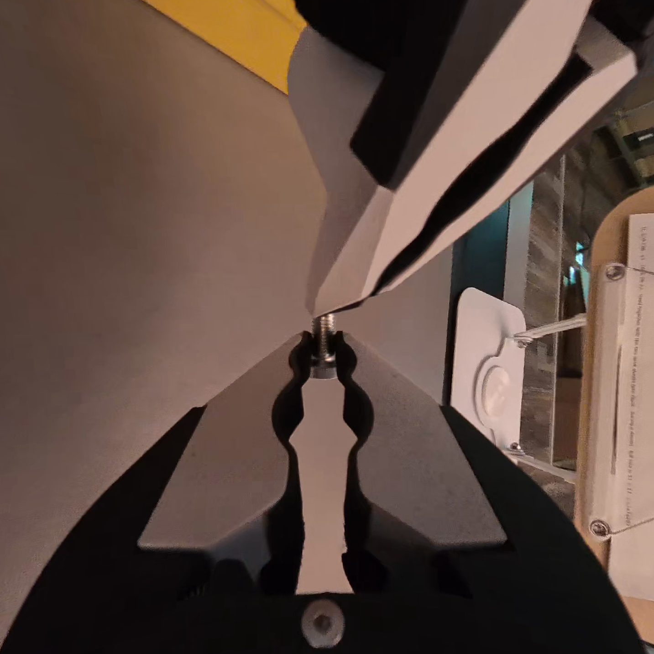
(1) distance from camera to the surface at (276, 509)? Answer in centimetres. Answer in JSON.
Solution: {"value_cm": 6.6}
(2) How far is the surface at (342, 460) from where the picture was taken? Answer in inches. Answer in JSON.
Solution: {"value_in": 11.1}
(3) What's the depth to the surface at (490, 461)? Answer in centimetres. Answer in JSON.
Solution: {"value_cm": 7.7}
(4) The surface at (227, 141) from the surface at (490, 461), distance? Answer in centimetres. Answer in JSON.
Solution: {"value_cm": 24.0}
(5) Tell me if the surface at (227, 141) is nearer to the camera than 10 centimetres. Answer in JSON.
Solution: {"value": false}
